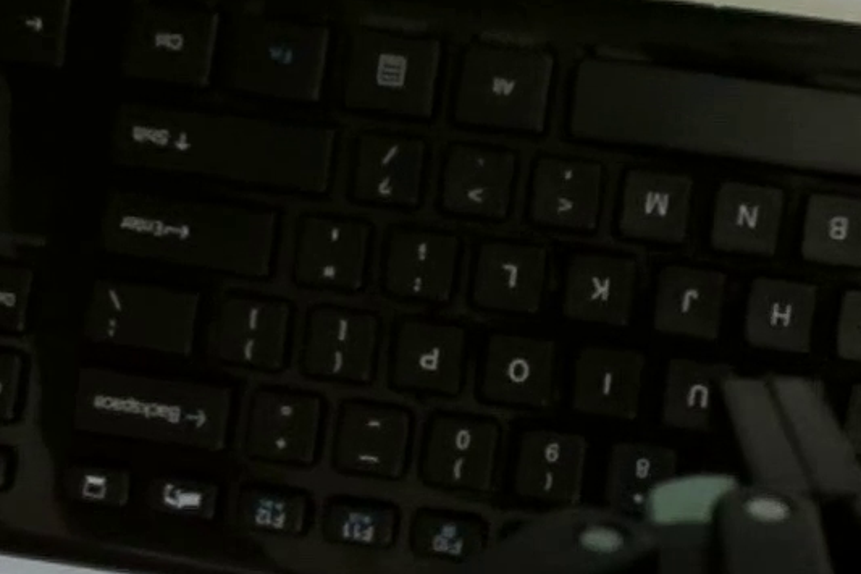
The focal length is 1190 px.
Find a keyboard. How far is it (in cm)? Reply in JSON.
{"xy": [70, 244], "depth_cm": 25.3}
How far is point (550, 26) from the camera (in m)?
0.250
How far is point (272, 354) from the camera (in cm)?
24.9
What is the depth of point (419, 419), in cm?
25.0
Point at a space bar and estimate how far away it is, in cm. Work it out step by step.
Position in the image: (824, 131)
Endpoints: (837, 173), (847, 93)
Span in pixels = sqrt((847 - 837)**2 + (173 - 93)**2) = 81 px
Real span ~ 1.7 cm
Depth = focal length * real span / span in pixels = 1190 * 1.7 / 81 = 25.0 cm
